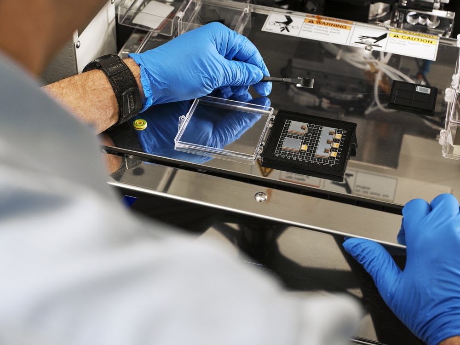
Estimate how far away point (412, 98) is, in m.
0.744
